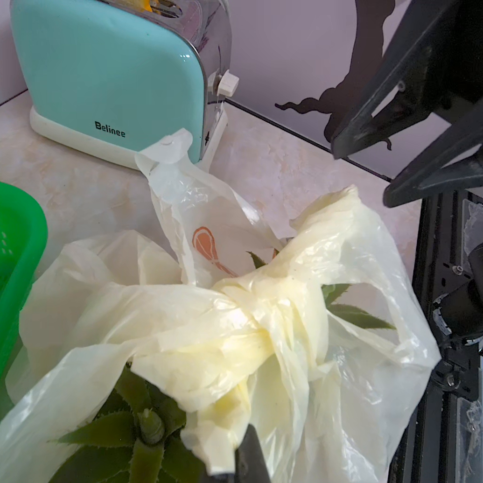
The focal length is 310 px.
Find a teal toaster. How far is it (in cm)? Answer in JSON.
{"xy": [125, 65], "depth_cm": 37.0}
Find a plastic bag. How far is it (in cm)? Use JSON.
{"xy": [234, 337], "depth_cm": 10.1}
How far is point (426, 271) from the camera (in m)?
0.493
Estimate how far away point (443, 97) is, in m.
0.177
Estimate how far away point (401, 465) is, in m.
0.341
